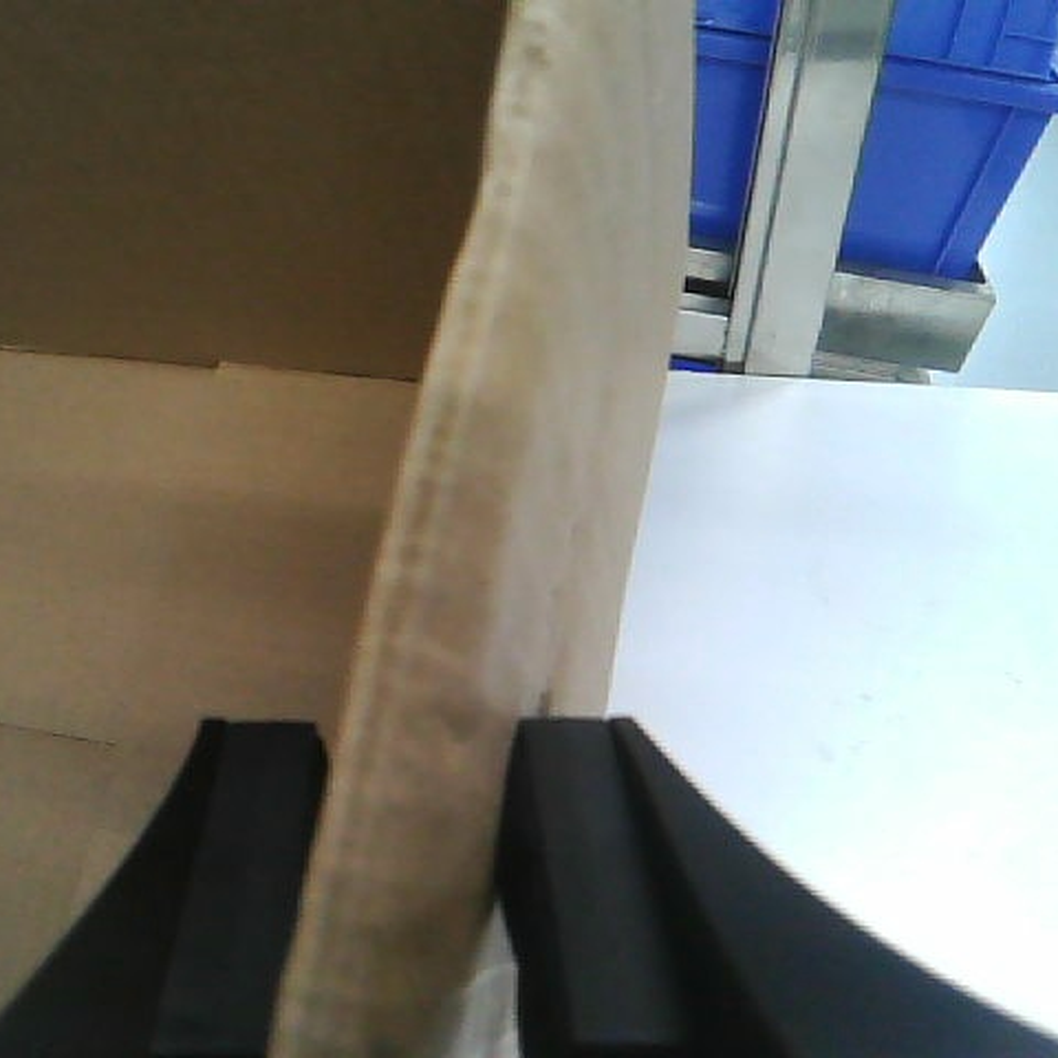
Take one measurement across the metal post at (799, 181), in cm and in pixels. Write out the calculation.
Real span ≈ 6.4 cm
Opposite edges: (755, 172), (850, 192)
Span in pixels = √((850 - 755)² + (192 - 172)²) = 97 px
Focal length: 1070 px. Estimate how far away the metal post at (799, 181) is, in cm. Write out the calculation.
Distance = focal length × real span / span in pixels = 1070 × 6.4 / 97 = 70.6 cm
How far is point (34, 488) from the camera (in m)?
0.378
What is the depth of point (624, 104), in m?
0.117
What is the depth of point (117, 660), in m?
0.350
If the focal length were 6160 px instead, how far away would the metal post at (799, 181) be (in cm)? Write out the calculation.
Distance = focal length × real span / span in pixels = 6160 × 6.4 / 97 = 406.4 cm
